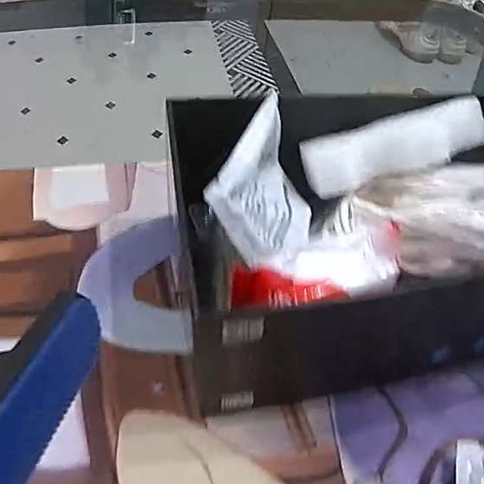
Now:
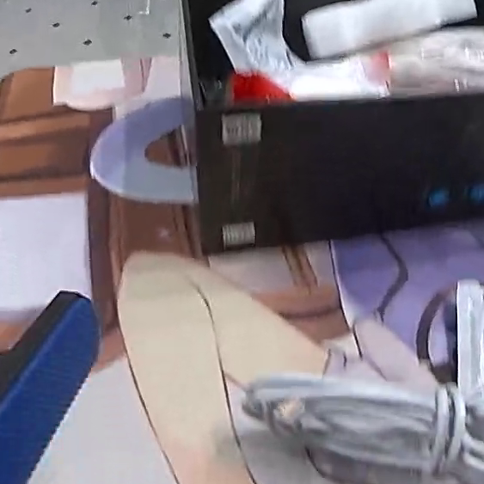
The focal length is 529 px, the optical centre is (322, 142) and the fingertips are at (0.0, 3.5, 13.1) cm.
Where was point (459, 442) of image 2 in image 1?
out of view
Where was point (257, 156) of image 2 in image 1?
[258, 347]
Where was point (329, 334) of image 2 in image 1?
out of view
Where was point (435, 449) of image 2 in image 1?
out of view
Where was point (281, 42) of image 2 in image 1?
[278, 174]
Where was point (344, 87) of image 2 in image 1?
[350, 266]
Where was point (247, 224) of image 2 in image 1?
[246, 393]
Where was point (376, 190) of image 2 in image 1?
[378, 355]
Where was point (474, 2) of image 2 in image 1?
out of view
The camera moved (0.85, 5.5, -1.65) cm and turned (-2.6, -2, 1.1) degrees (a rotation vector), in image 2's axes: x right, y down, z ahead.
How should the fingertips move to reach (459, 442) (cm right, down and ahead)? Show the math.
Match in image 1: out of view, so can't triangulate
Depth: about 12.9 cm
Right of the camera: about 3.9 cm
Down from the camera: about 8.5 cm
Offset = (right, down, depth) - fingertips = (3.9, 8.5, 12.9) - (0.0, 3.5, 13.1) = (3.9, 5.0, -0.2) cm
Would closing now pinch that exact spot? no
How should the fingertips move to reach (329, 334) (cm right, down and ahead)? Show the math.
Match in image 1: out of view, so can't triangulate
Depth: about 18.9 cm
Right of the camera: about 0.3 cm
Down from the camera: about 7.2 cm
Offset = (right, down, depth) - fingertips = (0.3, 7.2, 18.9) - (0.0, 3.5, 13.1) = (0.3, 3.7, 5.8) cm
Would closing now pinch that exact spot? no
